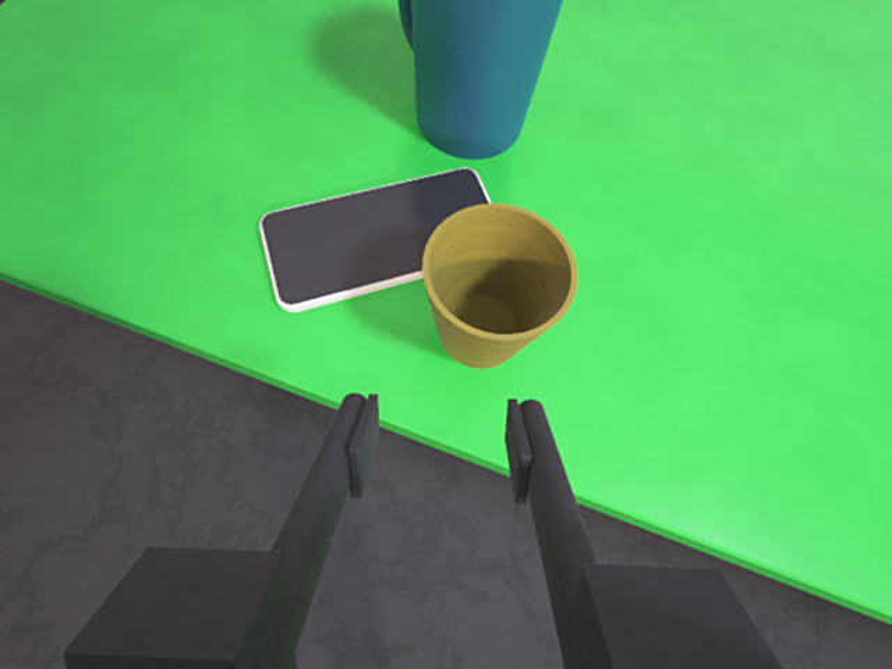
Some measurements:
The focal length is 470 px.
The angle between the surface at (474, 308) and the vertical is 90°.
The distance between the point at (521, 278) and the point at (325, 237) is 5 inches.
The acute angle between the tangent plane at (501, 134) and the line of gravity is 3°.
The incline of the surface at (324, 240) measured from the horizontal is 0°.
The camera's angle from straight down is 22°.
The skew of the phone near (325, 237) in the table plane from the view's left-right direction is 19°.
